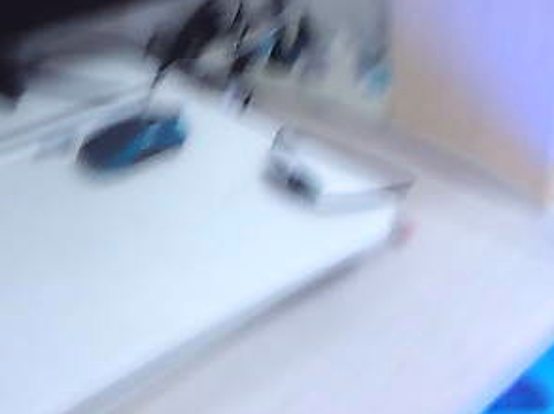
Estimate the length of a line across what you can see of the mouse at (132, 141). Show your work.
True span ≈ 9.5 cm
Endpoints: (82, 162), (182, 121)
Span in the image = √((182 - 82)² + (162 - 121)²) = 108 px
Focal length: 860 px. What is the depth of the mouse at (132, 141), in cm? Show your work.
Depth = focal length · true span / span in the image = 860 · 9.5 / 108 = 75.6 cm
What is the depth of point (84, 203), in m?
0.722
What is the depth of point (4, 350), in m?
0.576
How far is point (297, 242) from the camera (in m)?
0.677
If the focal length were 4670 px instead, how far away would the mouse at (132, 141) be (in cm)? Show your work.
Depth = focal length · true span / span in the image = 4670 · 9.5 / 108 = 410.8 cm
